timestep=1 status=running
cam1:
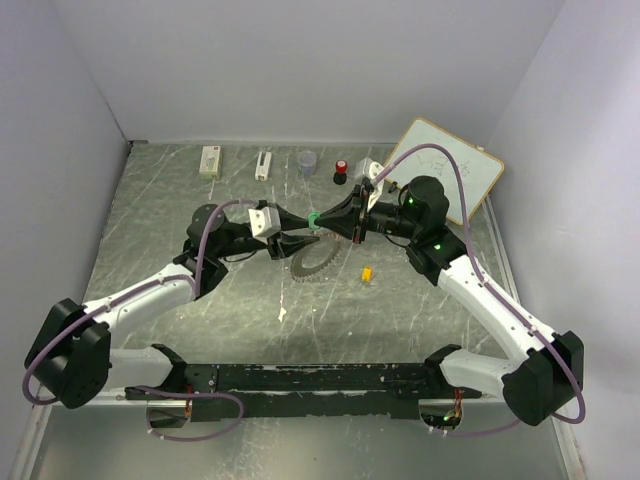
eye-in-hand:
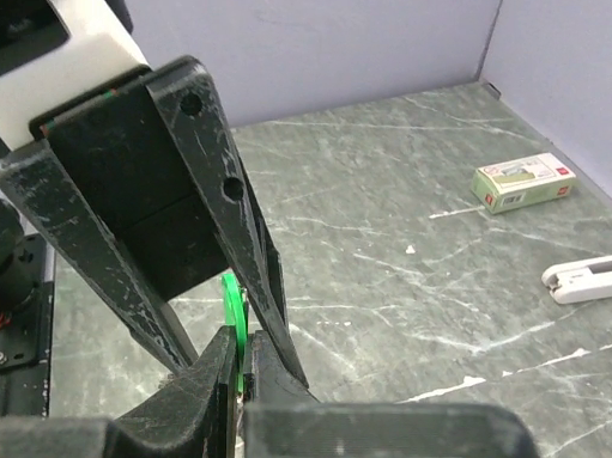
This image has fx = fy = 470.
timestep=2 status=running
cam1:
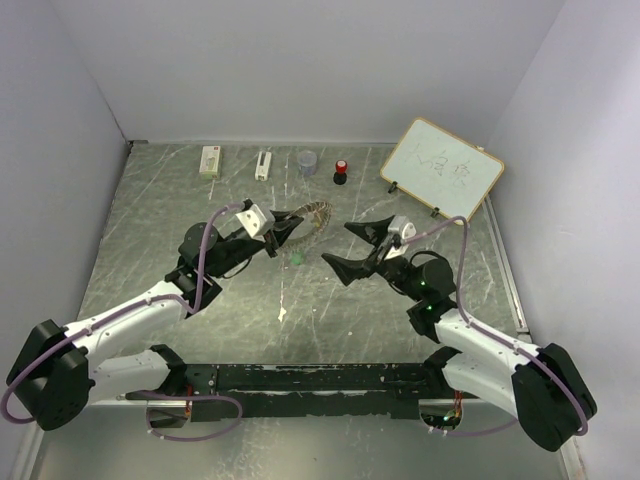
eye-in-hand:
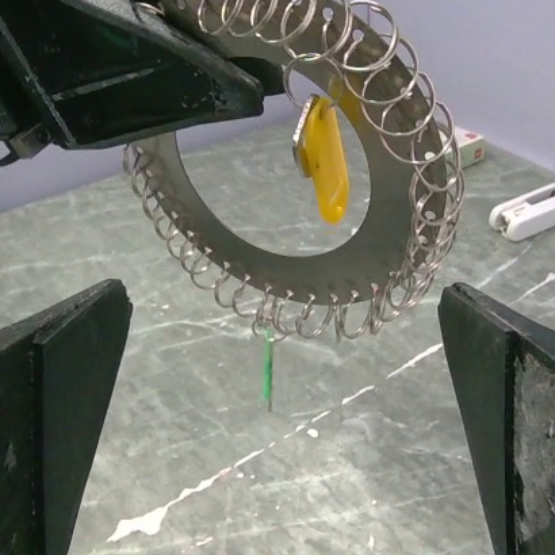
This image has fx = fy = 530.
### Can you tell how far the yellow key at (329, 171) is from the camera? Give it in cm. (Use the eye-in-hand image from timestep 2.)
17.1

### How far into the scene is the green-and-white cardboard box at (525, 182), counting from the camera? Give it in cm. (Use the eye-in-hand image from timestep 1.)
58.6

